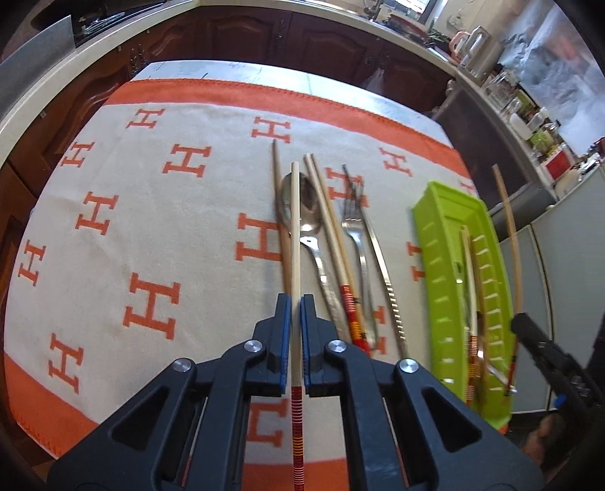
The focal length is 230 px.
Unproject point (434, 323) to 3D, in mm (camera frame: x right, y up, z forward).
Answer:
(137, -86, 190)

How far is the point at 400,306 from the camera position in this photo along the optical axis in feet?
0.650

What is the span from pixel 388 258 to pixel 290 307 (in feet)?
0.473

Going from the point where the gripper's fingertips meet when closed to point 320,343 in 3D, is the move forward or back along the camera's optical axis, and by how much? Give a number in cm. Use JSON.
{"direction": "back", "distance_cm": 5.2}

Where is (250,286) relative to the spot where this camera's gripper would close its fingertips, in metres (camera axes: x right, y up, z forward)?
(-0.035, -0.003, 0.046)

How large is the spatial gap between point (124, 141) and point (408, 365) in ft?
1.072

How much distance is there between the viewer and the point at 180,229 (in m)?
0.182

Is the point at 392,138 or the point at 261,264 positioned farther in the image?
the point at 392,138

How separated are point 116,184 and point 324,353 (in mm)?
243

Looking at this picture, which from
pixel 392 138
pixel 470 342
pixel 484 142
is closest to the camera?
pixel 470 342

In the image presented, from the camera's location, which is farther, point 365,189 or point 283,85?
point 283,85

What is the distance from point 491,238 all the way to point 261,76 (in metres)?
0.437

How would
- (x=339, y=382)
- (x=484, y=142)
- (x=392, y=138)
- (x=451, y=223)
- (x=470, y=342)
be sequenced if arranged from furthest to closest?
(x=484, y=142) → (x=392, y=138) → (x=451, y=223) → (x=470, y=342) → (x=339, y=382)

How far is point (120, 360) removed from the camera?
12.1 centimetres

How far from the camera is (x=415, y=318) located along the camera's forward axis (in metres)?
0.196

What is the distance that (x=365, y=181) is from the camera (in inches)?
10.18

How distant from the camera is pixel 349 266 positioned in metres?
0.204

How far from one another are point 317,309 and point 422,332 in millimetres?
112

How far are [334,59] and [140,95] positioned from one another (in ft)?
2.509

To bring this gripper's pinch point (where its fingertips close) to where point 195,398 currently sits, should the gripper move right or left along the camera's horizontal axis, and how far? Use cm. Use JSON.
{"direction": "left", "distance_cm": 3.2}

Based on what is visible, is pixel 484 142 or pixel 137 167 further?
pixel 484 142

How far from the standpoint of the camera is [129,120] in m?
0.223

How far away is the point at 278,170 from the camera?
23.1 cm

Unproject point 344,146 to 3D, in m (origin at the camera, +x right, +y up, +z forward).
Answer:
(0.061, 0.117, 0.278)

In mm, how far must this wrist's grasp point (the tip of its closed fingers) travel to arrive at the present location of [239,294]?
60

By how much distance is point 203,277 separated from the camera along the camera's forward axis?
0.170 meters

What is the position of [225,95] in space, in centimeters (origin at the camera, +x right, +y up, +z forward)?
(-10.1, 20.3, 27.8)
